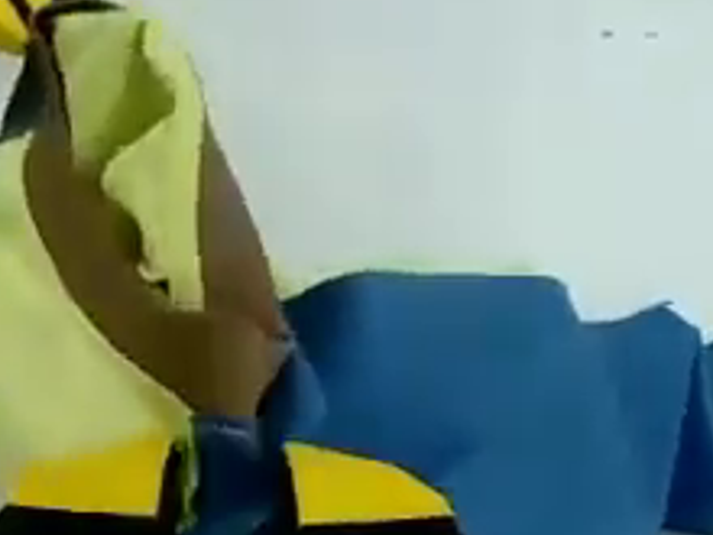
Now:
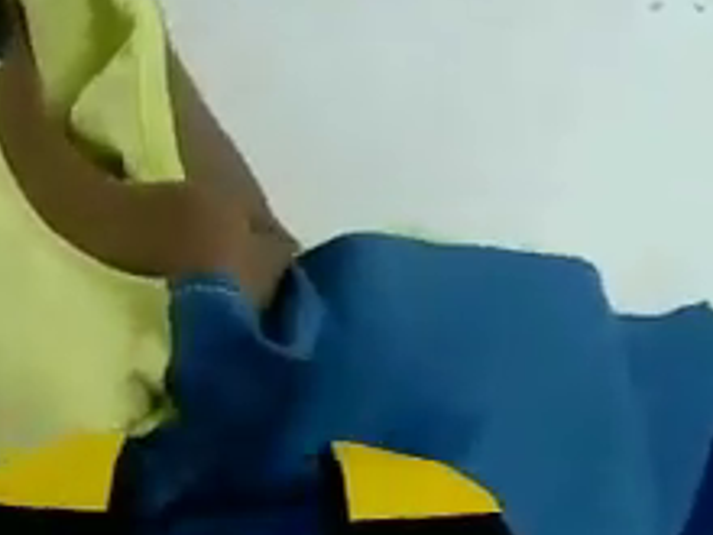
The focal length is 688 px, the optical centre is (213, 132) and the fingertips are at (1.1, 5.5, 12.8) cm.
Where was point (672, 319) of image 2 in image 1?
[635, 321]
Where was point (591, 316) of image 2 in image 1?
[560, 326]
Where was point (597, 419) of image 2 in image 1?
[573, 408]
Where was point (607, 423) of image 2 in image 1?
[582, 410]
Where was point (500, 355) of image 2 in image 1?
[479, 369]
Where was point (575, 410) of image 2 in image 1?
[552, 401]
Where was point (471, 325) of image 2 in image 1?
[451, 346]
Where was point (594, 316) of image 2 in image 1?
[563, 326]
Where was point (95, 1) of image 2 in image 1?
[135, 71]
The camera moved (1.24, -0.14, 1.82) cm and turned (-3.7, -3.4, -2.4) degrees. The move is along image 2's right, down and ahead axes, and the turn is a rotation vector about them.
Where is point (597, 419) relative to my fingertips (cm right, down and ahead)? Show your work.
In image 1: (573, 408)
Lens distortion: large, but it has little effect on this depth
Without the rotation = (573, 408) rotated by (3.7, 3.4, 2.4) degrees = (606, 381)
Shift in y = 381 − 419 = -38 px
Pixels from centre = 381 − 132 = 249 px
Depth = (focal length × move down − pixels from centre × move ahead) ÷ shift = (688 × (-0.14) − 249 × 1.82) ÷ (-38) = (-96.32 − 453.18) ÷ (-38) = -549.5 ÷ (-38) = 14.5 cm
Right of the camera ≈ 9.9 cm
Down from the camera ≈ 7.4 cm
Offset = (right, down, depth) − fingertips = (9.9, 7.4, 14.5) − (1.1, 5.5, 12.8) = (8.8, 1.9, 1.7) cm
Would the fingertips close on that exact spot? no
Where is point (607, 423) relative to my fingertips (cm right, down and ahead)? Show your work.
In image 1: (582, 410)
Lens distortion: large, but it has little effect on this depth
Without the rotation = (582, 410) rotated by (3.7, 3.4, 2.4) degrees = (615, 384)
Shift in y = 384 − 423 = -39 px
Pixels from centre = 384 − 132 = 252 px
Depth = (focal length × move down − pixels from centre × move ahead) ÷ shift = (688 × (-0.14) − 252 × 1.82) ÷ (-39) = (-96.32 − 458.64) ÷ (-39) = -554.96 ÷ (-39) = 14.2 cm
Right of the camera ≈ 10.0 cm
Down from the camera ≈ 7.4 cm
Offset = (right, down, depth) − fingertips = (10.0, 7.4, 14.2) − (1.1, 5.5, 12.8) = (8.9, 1.9, 1.4) cm
Would the fingertips close on that exact spot? no
